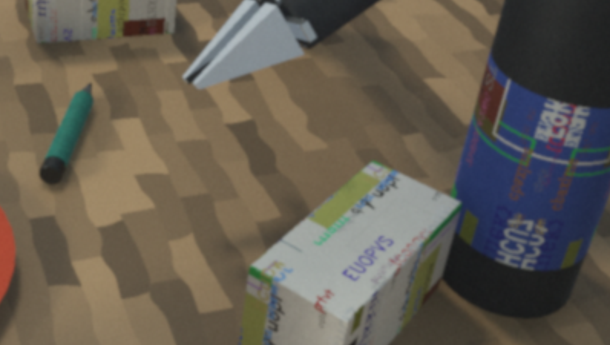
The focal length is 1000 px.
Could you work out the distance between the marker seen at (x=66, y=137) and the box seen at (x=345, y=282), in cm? About 26.1 cm
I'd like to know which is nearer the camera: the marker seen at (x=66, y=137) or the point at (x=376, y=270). The point at (x=376, y=270)
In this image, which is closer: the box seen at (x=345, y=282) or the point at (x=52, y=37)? The box seen at (x=345, y=282)
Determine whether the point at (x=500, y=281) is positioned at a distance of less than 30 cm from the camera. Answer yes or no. No
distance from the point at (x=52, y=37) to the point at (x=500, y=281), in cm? About 42.6 cm
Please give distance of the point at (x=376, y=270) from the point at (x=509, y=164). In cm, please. About 10.2 cm
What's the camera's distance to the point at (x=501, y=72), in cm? About 56.6 cm
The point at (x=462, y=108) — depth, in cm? About 83.2 cm
